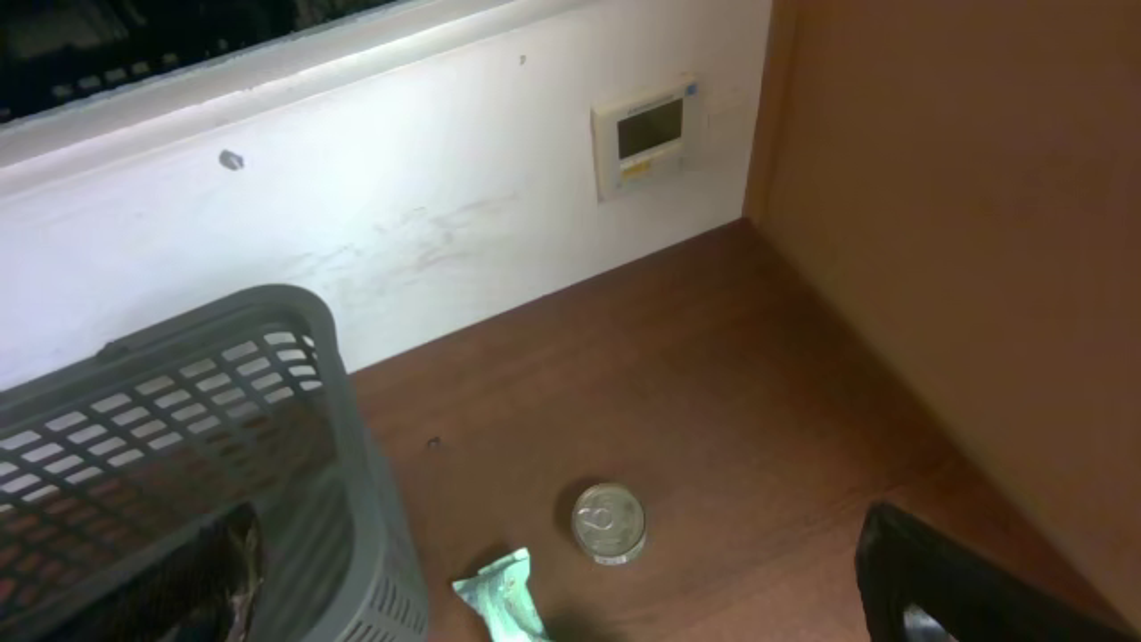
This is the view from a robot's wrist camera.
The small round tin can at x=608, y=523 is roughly 7.1 centimetres across.
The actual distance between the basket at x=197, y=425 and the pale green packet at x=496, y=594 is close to 32.0 centimetres.
